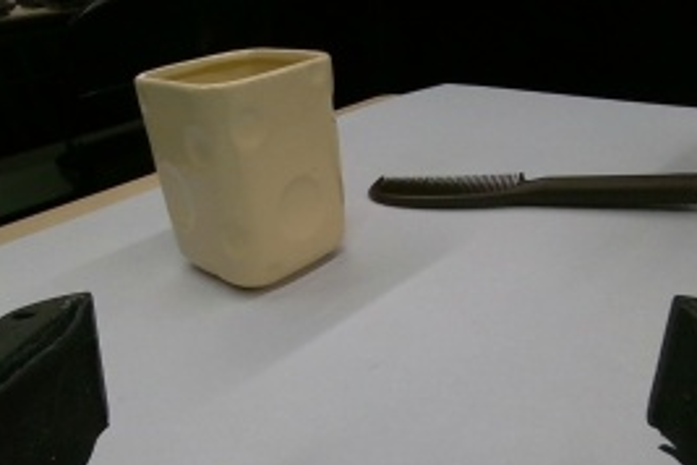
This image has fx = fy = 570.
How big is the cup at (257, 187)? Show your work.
True size: about 13.2 cm
Opposite edges: (228, 54), (279, 281)
Size in the image = sqrt((279 - 228)^2 + (281 - 54)^2) = 233 px
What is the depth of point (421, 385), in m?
0.24
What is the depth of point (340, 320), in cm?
28.7
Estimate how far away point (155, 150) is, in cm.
30.1
